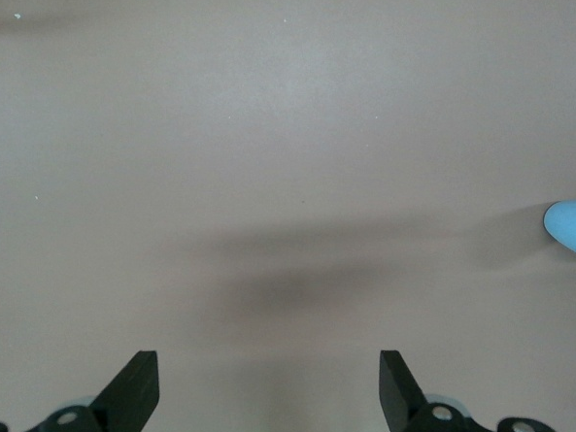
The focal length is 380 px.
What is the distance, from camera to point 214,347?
0.61 meters

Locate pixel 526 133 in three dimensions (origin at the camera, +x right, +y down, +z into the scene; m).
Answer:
(0.333, -0.115, 0.516)

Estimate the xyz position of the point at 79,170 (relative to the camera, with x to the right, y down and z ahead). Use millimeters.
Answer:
(-305, -67, 552)

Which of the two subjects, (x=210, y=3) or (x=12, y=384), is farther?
(x=12, y=384)

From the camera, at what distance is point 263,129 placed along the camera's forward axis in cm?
52.9

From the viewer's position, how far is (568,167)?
523 millimetres

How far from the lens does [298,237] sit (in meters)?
0.56

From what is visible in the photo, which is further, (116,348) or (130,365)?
(116,348)

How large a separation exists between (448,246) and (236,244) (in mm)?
316

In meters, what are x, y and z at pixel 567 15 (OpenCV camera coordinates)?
(0.364, -0.262, 0.482)

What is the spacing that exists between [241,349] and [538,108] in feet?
1.85

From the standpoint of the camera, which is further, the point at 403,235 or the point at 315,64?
the point at 403,235

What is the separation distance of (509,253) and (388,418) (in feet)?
1.68

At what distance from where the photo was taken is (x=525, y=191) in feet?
1.75

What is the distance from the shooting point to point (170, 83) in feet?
1.71

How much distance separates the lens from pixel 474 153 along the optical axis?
52.4 centimetres

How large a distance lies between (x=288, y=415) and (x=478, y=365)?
1.052 feet

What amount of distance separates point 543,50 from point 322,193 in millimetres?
349

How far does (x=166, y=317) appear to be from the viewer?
59.8cm

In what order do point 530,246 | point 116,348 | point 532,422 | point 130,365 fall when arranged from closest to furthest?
point 532,422 < point 130,365 < point 530,246 < point 116,348

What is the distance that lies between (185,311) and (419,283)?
36.6 cm

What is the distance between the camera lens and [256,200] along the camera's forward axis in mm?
551

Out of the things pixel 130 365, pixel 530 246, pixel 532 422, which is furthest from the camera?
pixel 530 246
